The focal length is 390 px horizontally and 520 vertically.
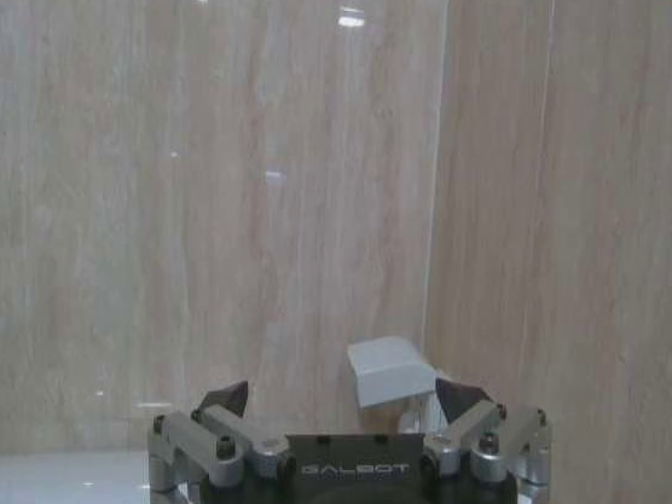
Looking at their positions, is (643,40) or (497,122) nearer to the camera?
(643,40)

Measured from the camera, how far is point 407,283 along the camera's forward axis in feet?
1.85

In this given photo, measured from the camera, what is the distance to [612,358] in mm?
271

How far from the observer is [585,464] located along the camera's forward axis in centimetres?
28.6

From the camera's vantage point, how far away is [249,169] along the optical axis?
20.78 inches

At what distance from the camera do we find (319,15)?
0.53 meters

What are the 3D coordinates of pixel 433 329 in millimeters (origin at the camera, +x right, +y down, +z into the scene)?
(134, 81, 542)

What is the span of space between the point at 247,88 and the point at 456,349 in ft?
1.20

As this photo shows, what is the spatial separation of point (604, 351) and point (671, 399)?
0.05 m

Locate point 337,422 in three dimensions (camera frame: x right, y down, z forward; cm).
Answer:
(0.2, 18.5, 55.9)

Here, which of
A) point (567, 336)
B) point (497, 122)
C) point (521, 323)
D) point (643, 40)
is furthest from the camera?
point (497, 122)

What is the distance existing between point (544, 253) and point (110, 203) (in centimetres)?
50.2

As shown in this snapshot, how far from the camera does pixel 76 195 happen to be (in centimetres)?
49.7

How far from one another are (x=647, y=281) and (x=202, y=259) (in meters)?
0.47

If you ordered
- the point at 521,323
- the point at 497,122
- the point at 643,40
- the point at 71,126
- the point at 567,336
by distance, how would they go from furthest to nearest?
the point at 71,126 → the point at 497,122 → the point at 521,323 → the point at 567,336 → the point at 643,40

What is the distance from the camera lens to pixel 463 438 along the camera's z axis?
0.13 m

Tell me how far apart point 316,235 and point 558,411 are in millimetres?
331

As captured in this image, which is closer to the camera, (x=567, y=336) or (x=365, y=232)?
(x=567, y=336)

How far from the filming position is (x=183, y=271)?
20.63 inches

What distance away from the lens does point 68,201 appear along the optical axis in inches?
19.51

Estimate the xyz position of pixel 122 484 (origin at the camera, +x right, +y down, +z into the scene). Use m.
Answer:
(-0.226, 0.184, 0.401)

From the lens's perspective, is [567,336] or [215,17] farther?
[215,17]

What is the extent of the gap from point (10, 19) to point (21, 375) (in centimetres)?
32.8
